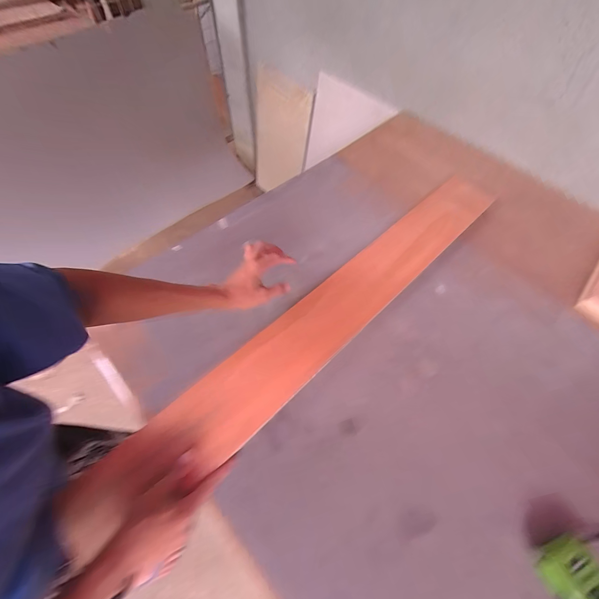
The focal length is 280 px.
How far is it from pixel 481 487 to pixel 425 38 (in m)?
1.281

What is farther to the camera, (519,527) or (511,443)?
(511,443)

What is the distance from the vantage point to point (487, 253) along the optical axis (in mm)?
734

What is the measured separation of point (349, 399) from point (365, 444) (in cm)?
7.9

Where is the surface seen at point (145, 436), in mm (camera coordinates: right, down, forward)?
(-254, 224, 467)

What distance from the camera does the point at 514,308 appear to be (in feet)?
2.146

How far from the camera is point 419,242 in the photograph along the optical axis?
72.5 centimetres

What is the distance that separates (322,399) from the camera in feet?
1.733

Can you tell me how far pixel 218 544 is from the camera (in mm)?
1018

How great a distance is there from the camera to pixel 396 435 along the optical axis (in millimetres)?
513

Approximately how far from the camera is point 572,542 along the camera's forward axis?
0.415 meters

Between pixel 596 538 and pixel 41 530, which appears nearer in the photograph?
pixel 41 530

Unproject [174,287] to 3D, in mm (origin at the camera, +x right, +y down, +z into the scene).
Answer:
(-208, -21, 473)

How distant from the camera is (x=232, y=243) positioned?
0.678 m

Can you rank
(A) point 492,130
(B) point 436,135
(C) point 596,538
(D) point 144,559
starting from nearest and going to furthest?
(D) point 144,559 < (C) point 596,538 < (A) point 492,130 < (B) point 436,135

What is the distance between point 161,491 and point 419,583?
392mm

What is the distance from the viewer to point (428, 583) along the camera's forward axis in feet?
1.341

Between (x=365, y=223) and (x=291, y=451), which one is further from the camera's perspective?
(x=365, y=223)

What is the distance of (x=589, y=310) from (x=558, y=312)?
2.43 inches

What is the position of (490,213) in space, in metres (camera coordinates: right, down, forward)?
(0.537, -0.242, 0.798)

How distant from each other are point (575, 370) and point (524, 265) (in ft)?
0.903

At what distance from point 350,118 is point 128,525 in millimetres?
1457

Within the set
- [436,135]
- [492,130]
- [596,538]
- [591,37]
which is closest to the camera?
[596,538]
